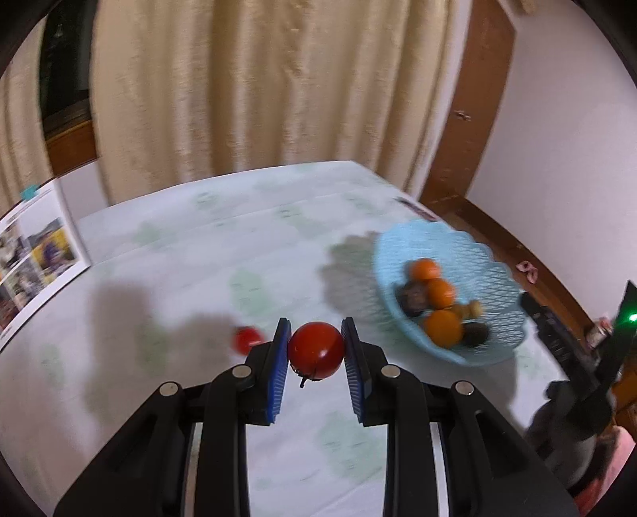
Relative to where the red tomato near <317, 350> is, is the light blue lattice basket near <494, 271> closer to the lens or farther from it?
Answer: farther
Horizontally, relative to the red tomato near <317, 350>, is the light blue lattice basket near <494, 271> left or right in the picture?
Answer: right
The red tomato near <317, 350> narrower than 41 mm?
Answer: yes
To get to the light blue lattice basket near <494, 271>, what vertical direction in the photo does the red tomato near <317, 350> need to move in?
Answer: up
